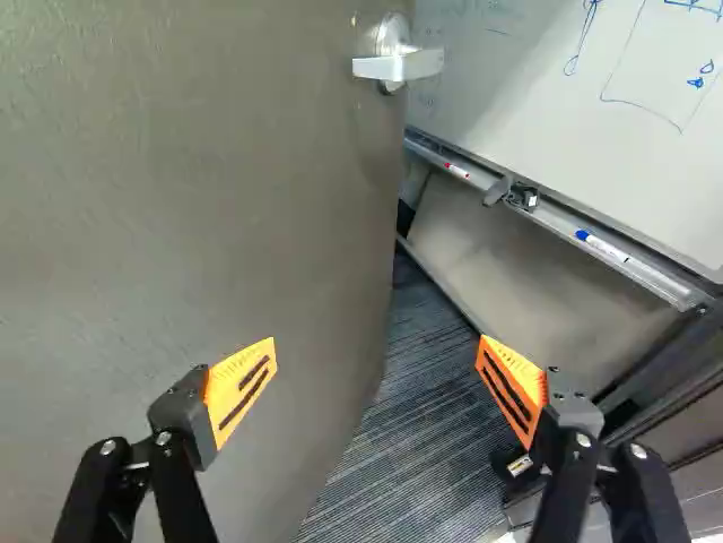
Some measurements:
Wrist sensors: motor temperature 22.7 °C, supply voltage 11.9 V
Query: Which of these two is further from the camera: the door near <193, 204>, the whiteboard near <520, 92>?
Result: the whiteboard
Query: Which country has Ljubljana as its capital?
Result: Slovenia
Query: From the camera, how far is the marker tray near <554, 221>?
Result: 70.2 cm
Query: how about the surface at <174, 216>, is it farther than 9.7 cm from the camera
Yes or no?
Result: yes
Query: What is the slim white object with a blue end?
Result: It is a whiteboard marker with a blue cap.
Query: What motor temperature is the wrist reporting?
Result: 22.7 °C
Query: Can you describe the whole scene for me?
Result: A gray door with a silver lever handle fills the left side, and a whiteboard with blue drawings stands on the right with markers on its tray. Dark striped carpet shows between them, and two black gripper arms with orange tips reach in from the bottom.
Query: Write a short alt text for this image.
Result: Two orange-tipped grippers in front of a gray door, with a whiteboard off to the right.
